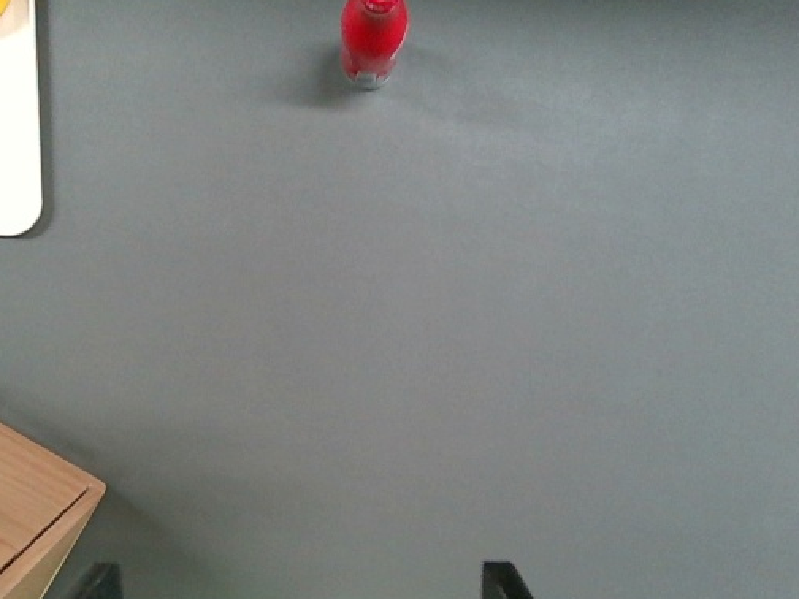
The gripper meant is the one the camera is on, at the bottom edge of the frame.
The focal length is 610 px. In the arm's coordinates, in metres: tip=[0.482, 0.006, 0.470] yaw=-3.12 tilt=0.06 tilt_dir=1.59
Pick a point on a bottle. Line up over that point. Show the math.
Bottle: pixel (374, 18)
Going straight down, the gripper lands at: (325, 328)
Error right in the picture ≈ 0.042 m
Error up in the picture ≈ 0.237 m
Picture right, in the arm's axes = (cos(yaw), sin(yaw)) = (cos(-3.12), sin(-3.12)) = (-1.000, -0.022)
Picture up, in the arm's axes = (-sin(yaw), cos(yaw)) = (0.022, -1.000)
Move = error right · picture right + error up · picture up = 0.042 · (-1.000, -0.022) + 0.237 · (0.022, -1.000) = (-0.037, -0.238) m
New position = tip + move = (0.482, 0.006) + (-0.037, -0.238) = (0.445, -0.232) m
Distance to move = √((-0.037)² + (-0.238)²) = 0.241 m
Lined up before moving (within 0.02 m)? 0.241 ≥ 0.02, so no
